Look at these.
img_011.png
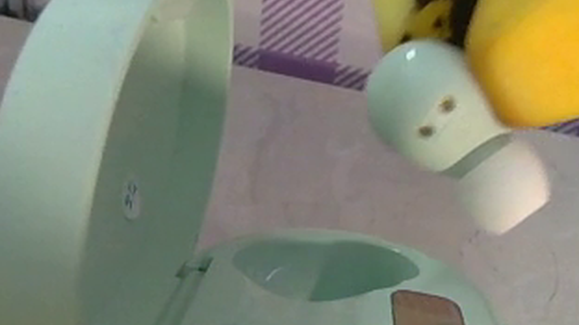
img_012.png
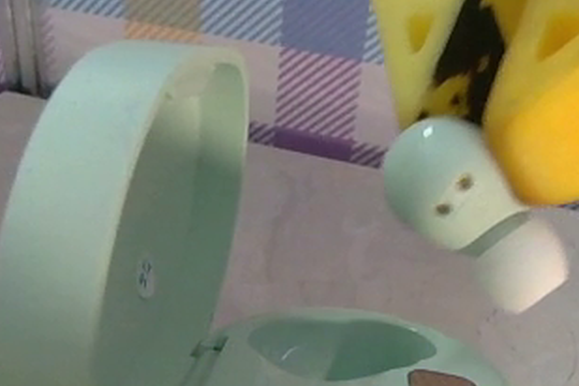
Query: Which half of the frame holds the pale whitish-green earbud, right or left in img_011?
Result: right
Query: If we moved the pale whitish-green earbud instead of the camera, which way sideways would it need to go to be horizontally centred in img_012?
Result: left
